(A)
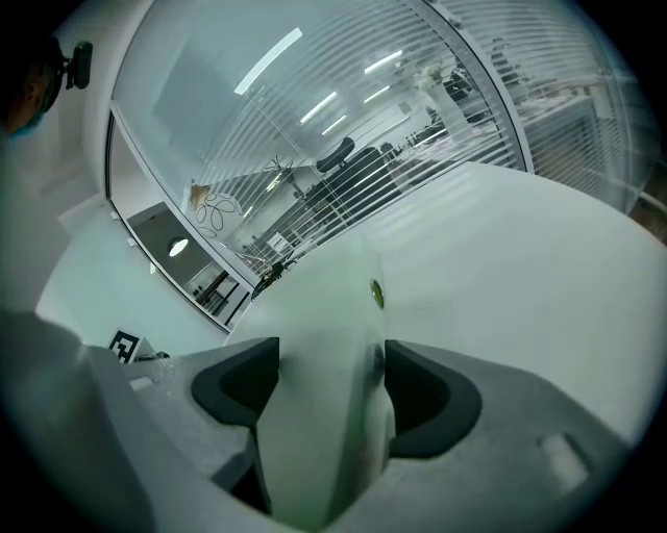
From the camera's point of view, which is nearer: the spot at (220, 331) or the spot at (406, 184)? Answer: the spot at (406, 184)
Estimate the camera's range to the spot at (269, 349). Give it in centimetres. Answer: 7.4 centimeters
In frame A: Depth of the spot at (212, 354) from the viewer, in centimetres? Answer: 5.1 centimeters
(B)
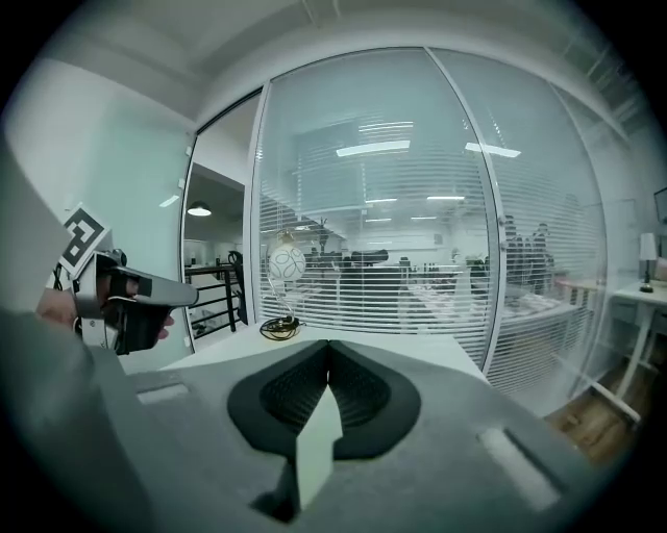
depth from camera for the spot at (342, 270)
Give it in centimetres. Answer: 60.6 centimeters
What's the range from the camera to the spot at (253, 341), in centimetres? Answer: 48.2 centimeters
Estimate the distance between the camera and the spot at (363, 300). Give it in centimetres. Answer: 58.3 centimeters
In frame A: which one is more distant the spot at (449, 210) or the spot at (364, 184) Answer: the spot at (364, 184)
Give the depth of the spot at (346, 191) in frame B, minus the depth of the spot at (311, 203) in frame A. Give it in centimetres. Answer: 16.4 centimeters
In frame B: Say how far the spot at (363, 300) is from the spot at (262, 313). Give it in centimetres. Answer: 50.0 centimeters
